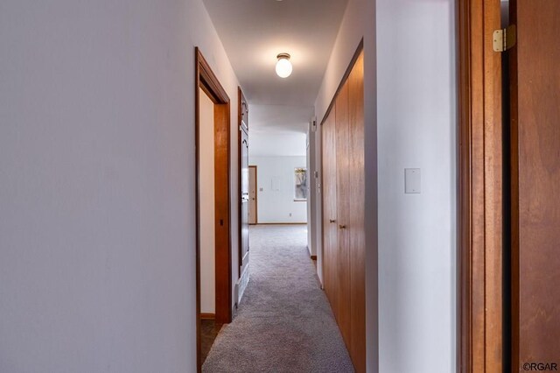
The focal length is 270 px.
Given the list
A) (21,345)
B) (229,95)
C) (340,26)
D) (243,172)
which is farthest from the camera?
(243,172)

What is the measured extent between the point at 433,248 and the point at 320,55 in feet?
6.67

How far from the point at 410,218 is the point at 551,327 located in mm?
650

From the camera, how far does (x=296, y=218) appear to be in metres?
9.58

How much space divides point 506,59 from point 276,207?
8598mm

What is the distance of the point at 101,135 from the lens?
0.78 metres

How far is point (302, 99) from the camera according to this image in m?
3.80

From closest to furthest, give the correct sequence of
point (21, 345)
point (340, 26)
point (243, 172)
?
1. point (21, 345)
2. point (340, 26)
3. point (243, 172)

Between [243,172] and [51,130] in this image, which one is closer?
[51,130]

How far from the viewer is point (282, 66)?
2.50m

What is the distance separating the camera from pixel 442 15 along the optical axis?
3.97 ft

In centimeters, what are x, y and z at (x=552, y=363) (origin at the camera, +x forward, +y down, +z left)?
(108, 70, -107)

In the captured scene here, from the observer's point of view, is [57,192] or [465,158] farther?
[465,158]

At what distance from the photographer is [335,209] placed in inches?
97.2

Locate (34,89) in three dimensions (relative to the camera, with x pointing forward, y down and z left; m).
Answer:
(0.58, -0.21, 0.52)

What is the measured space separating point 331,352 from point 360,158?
149cm

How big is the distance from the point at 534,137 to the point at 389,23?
0.75 m

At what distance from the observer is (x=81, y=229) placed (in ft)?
2.31

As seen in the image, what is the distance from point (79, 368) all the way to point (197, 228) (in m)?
0.96

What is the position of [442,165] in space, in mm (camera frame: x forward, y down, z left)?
(1209, -91, -715)

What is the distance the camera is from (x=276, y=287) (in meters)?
3.44

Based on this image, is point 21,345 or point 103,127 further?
point 103,127

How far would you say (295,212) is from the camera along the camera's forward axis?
9.58 metres
